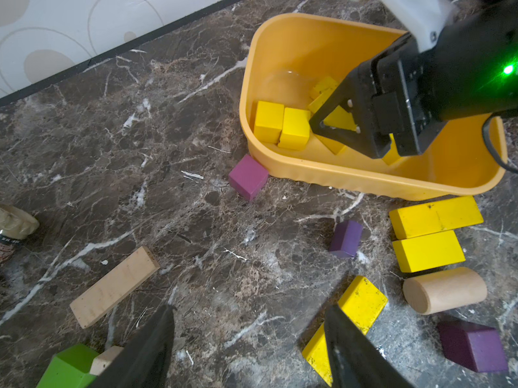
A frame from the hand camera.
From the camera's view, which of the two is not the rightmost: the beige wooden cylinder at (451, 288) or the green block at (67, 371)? the green block
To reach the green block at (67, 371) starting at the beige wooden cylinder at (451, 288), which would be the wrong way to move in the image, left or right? right
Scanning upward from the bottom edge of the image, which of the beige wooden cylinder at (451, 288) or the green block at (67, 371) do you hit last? the beige wooden cylinder
